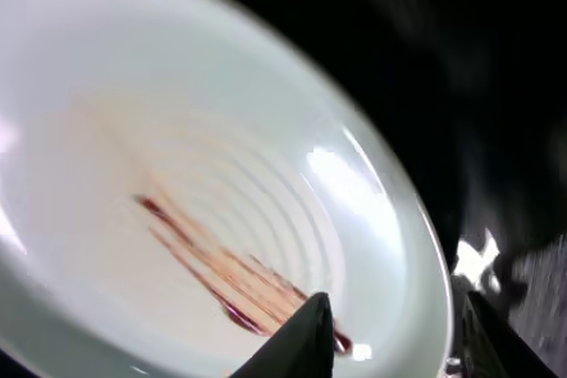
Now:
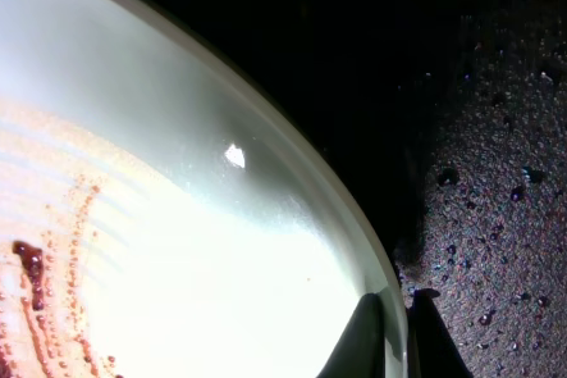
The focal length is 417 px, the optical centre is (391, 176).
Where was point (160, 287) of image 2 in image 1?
[357, 179]
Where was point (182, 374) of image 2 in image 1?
[345, 272]
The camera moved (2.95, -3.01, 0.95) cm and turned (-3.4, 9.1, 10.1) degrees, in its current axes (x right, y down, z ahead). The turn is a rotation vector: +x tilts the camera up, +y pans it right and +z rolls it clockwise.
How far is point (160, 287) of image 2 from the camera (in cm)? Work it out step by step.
In image 1: (357, 179)
Lens distortion: small
With the camera's turn undone = (357, 179) rotated by (3.4, -9.1, -10.1) degrees = (288, 166)
Shift in x = 288 - 160 = 128 px
Pixels from centre = 288 - 391 = -103 px
Depth = (focal length * move right - pixels from centre * move ahead) / shift = (417 * 2.95 - (-103) * 0.95) / 128 = (1230.15 - (-97.85)) / 128 = 1328 / 128 = 10.4 cm
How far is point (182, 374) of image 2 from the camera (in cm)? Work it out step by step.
In image 1: (345, 272)
Lens distortion: small
With the camera's turn undone = (345, 272) rotated by (3.4, -9.1, -10.1) degrees = (293, 261)
Shift in y = 261 - 374 = -113 px
Pixels from centre = 261 - 176 = 85 px
Depth = (focal length * move down - pixels from centre * move ahead) / shift = (417 * (-3.01) - 85 * 0.95) / (-113) = (-1255.17 - 80.75) / (-113) = -1335.92 / (-113) = 11.8 cm
